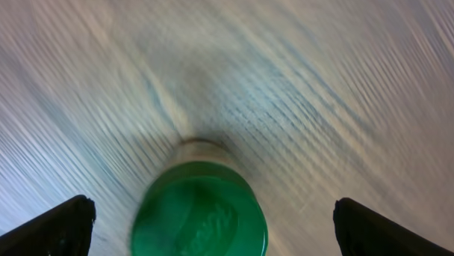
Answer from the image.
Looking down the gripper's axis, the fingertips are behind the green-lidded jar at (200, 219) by 7 mm.
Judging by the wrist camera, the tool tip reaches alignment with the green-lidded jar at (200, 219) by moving down.
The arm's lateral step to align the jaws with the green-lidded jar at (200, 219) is 8 mm to the left.
